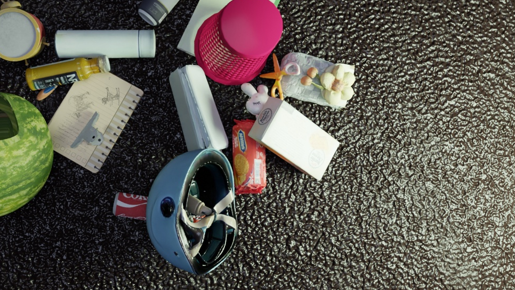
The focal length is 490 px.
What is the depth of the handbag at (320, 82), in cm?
114.3
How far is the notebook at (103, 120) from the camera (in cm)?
115.0
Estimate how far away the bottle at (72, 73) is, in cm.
112.5
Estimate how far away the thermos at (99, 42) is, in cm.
114.9
